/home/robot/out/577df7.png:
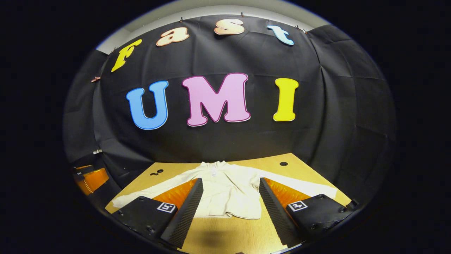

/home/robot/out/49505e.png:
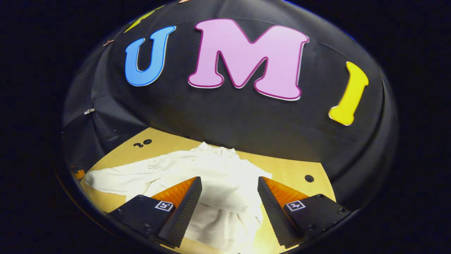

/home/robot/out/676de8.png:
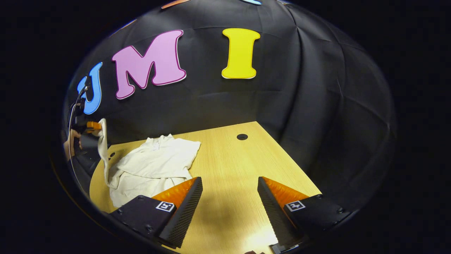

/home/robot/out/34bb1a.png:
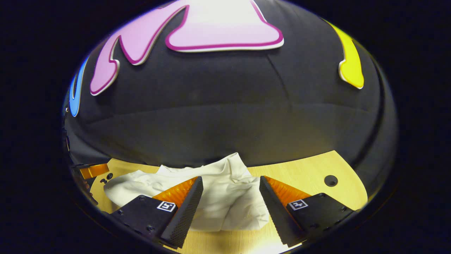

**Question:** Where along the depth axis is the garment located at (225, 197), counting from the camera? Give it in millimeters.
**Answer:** About 234 millimetres.

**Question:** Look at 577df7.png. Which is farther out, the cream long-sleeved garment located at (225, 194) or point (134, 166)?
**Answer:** Point (134, 166).

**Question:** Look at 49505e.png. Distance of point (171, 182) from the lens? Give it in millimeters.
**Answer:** About 340 millimetres.

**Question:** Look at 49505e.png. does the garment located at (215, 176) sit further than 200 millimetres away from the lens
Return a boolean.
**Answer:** True

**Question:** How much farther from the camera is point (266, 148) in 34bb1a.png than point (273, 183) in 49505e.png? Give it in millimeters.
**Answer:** 162 millimetres.

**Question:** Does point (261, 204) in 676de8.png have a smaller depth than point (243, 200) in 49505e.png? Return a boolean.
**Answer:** True

